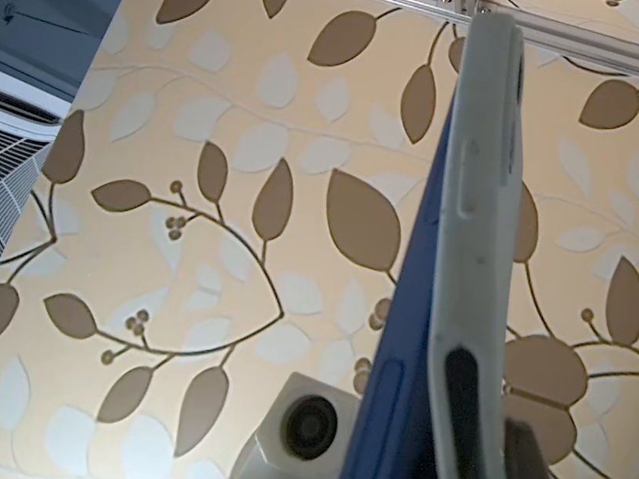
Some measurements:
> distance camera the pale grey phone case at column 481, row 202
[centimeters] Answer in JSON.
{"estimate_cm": 8}
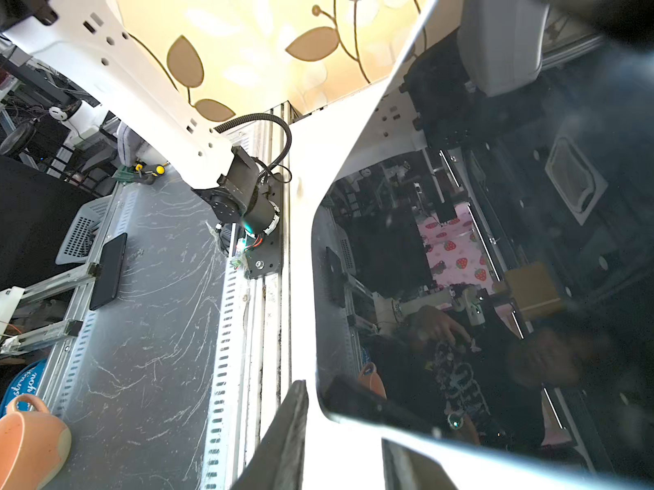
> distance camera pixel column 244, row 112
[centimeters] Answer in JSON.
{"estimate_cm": 67}
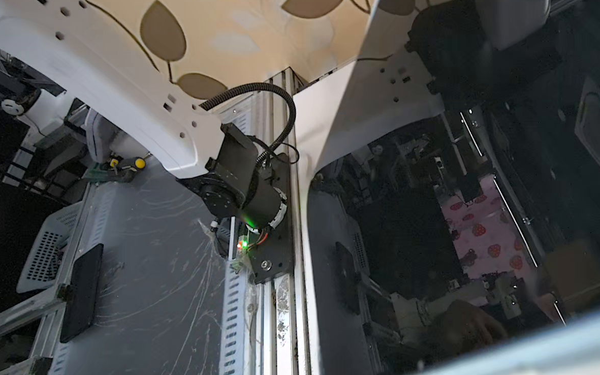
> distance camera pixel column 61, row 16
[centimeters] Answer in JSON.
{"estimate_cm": 31}
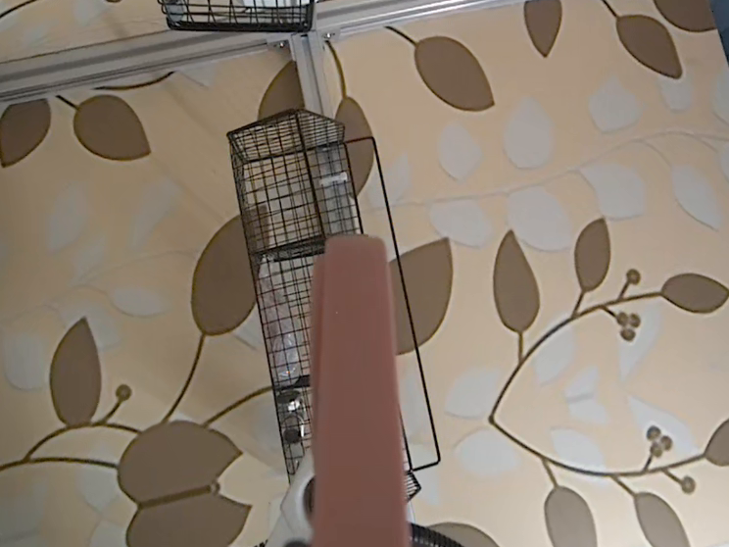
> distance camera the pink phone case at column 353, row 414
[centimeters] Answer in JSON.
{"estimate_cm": 8}
